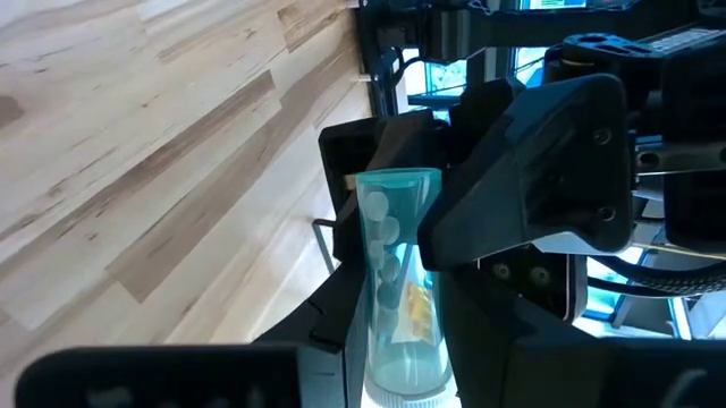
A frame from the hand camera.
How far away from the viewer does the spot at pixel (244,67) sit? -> Approximately 0.341 m.
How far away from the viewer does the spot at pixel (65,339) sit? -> Approximately 0.230 m.
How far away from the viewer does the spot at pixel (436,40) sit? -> Approximately 0.509 m.
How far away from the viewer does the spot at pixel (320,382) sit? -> Approximately 0.046 m.
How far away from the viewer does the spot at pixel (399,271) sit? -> Approximately 0.101 m.
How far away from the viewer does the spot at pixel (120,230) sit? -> Approximately 0.253 m.
